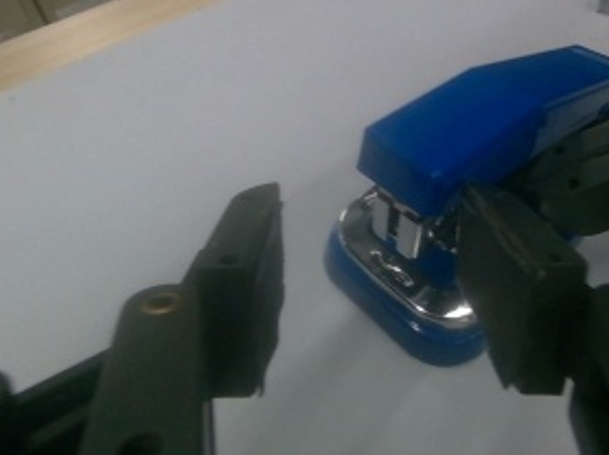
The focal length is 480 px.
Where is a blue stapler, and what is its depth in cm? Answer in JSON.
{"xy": [467, 132], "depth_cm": 10.9}
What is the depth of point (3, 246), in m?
0.17
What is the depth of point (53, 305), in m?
0.15
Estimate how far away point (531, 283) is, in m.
0.07
